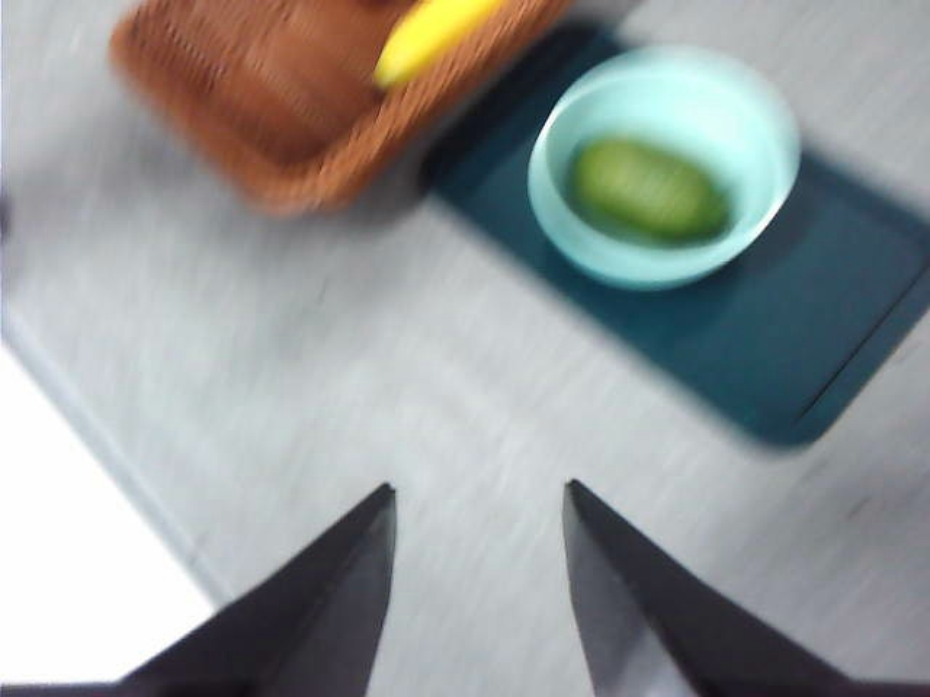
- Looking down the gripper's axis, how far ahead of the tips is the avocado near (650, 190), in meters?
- Roughly 0.227 meters
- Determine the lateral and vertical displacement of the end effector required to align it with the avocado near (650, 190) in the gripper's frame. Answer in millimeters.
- 86 millimeters right and 26 millimeters up
